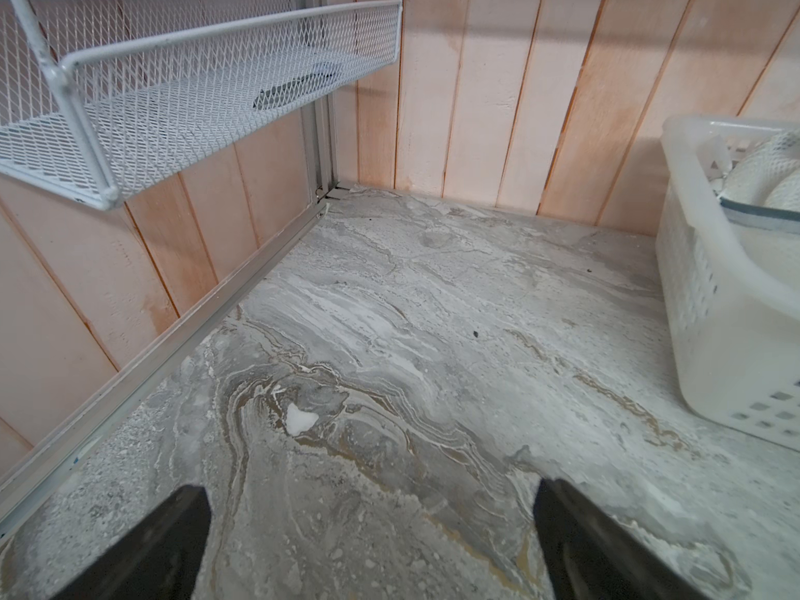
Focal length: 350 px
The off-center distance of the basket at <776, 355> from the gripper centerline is 7 inches to the right.
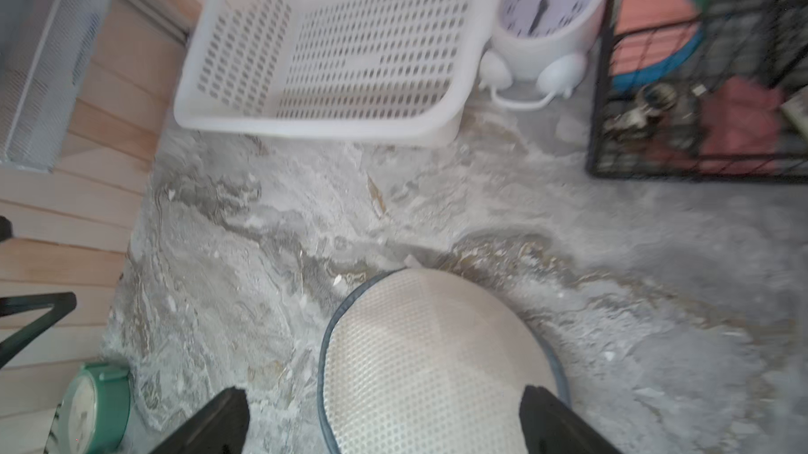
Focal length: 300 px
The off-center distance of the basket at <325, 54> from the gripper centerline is 3 inches to the left.
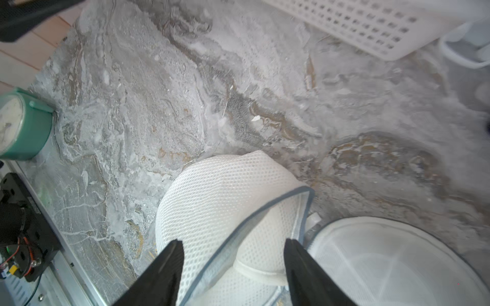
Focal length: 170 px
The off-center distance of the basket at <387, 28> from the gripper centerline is 6 inches to the right.
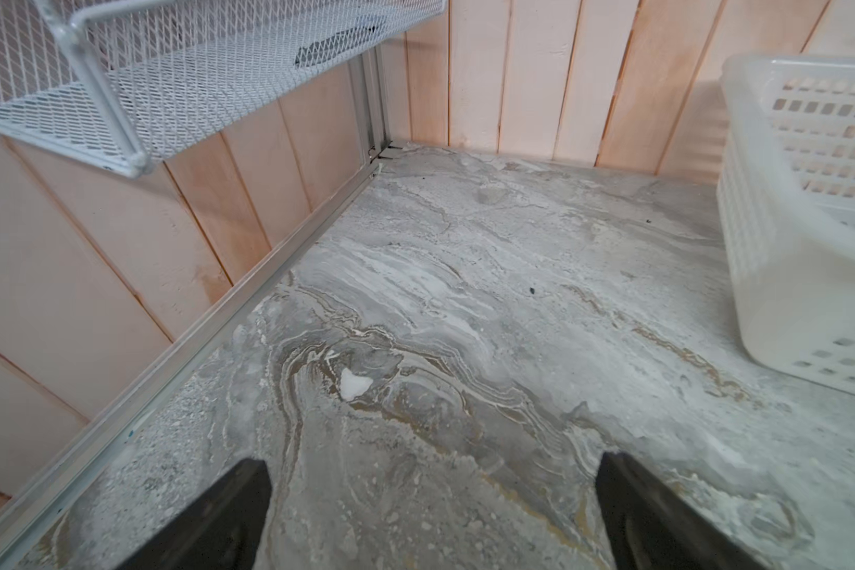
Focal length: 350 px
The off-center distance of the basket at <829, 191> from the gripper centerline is 13 inches to the right.
